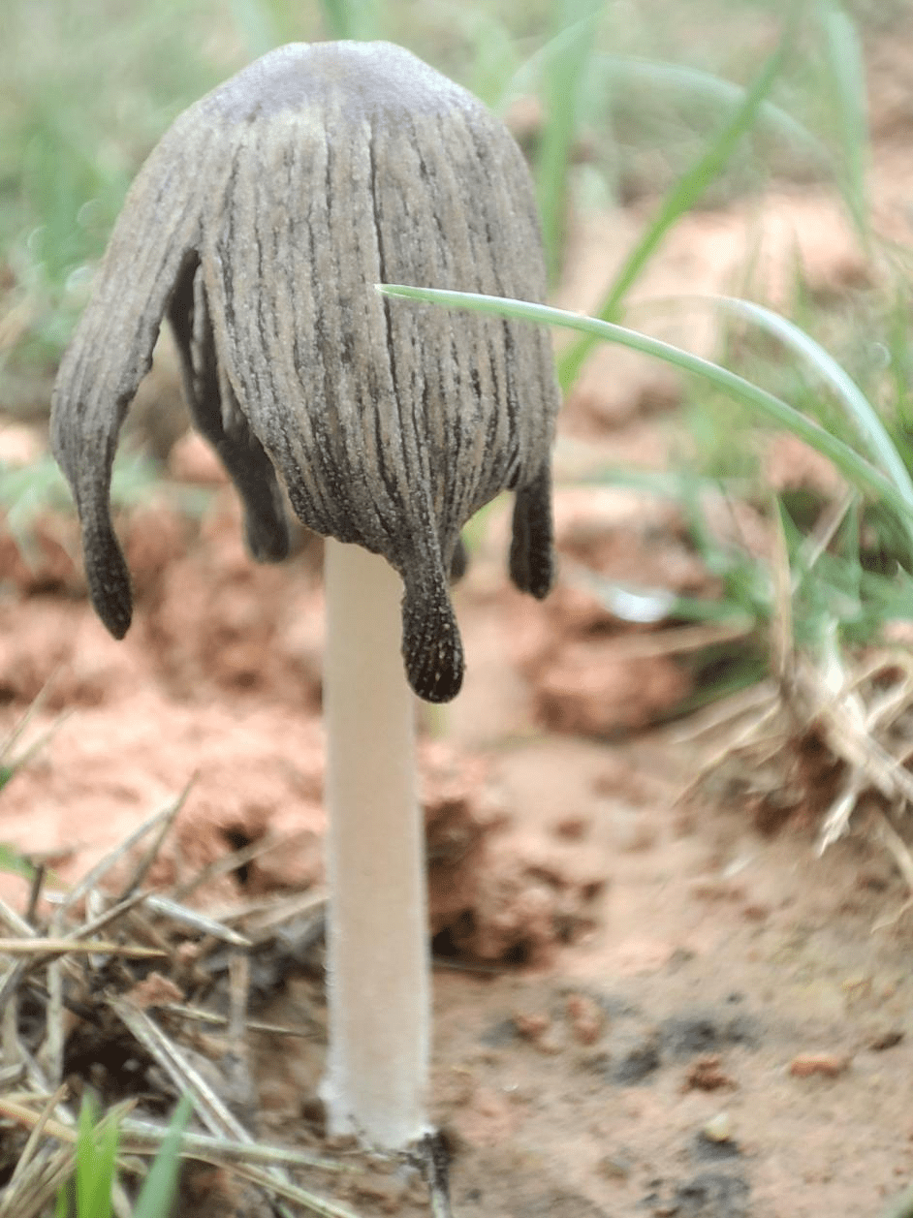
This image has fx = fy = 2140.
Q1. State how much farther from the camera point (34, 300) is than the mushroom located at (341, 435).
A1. 115 mm

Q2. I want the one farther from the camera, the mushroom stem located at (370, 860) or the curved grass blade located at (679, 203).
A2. The curved grass blade

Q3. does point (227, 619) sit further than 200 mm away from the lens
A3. Yes

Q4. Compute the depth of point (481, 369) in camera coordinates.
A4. 150 mm

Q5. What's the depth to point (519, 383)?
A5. 153 mm

